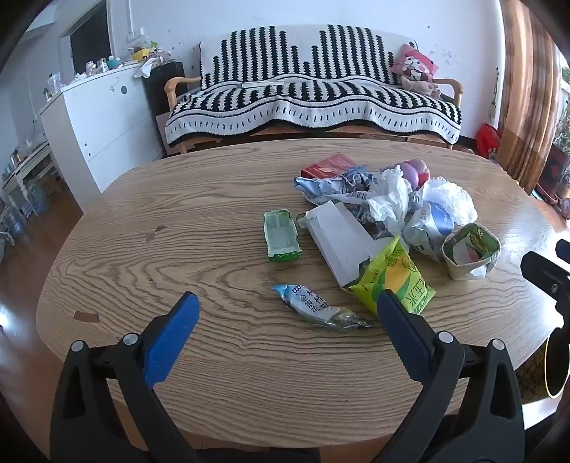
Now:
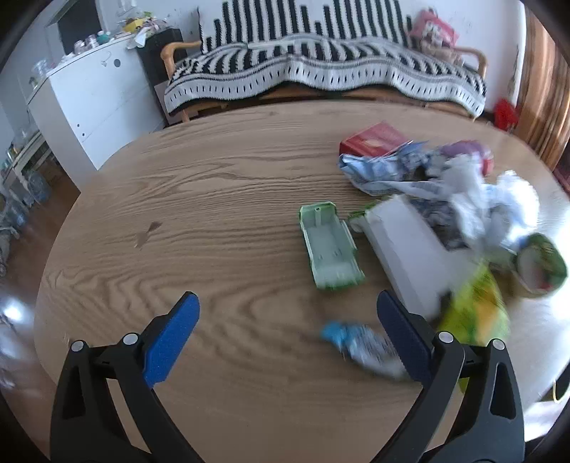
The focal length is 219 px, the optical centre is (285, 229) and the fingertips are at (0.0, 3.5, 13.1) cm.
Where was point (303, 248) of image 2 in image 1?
[264, 239]
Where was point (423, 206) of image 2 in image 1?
[357, 210]
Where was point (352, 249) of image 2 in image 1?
[295, 236]
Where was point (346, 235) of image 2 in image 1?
[292, 227]
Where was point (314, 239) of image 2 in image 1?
[274, 235]
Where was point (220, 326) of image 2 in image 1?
[203, 290]
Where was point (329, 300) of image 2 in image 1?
[281, 272]
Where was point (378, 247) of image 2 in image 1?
[314, 234]
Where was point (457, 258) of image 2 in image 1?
[380, 242]
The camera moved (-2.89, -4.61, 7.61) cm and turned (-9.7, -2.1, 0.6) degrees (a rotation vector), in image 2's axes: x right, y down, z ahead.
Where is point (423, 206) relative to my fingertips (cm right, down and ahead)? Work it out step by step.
In image 1: (357, 210)
Lens distortion: too large to triangulate
Depth by eye ≈ 17.0 cm
Right of the camera ≈ 12.6 cm
Down from the camera ≈ -2.2 cm
Offset = (right, down, depth) − fingertips = (12.6, -2.2, 17.0) − (0.0, 3.5, 13.1) = (12.6, -5.7, 3.9) cm
Between the fingers? no
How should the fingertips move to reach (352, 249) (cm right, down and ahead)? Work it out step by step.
In image 1: (295, 236)
Lens distortion: small
With the camera's turn undone = (295, 236) rotated by (9.7, 2.1, -0.6) degrees = (303, 199)
Shift in y = 199 − 249 = -50 px
Pixels from centre = 199 − 229 = -30 px
Depth = (focal length × move down − pixels from centre × move ahead) / shift = (219 × (-4.61) − (-30) × 7.61) / (-50) = (-1009.59 − (-228.3)) / (-50) = -781.29 / (-50) = 15.6 cm
Right of the camera = (x − centre x) × depth / focal length = (352 − 285) × 15.6 / 219 = 4.8 cm
Down from the camera = (y − centre y) × depth / focal length = (249 − 229) × 15.6 / 219 = 1.4 cm
Offset = (right, down, depth) − fingertips = (4.8, 1.4, 15.6) − (0.0, 3.5, 13.1) = (4.8, -2.1, 2.5) cm
Between the fingers? no
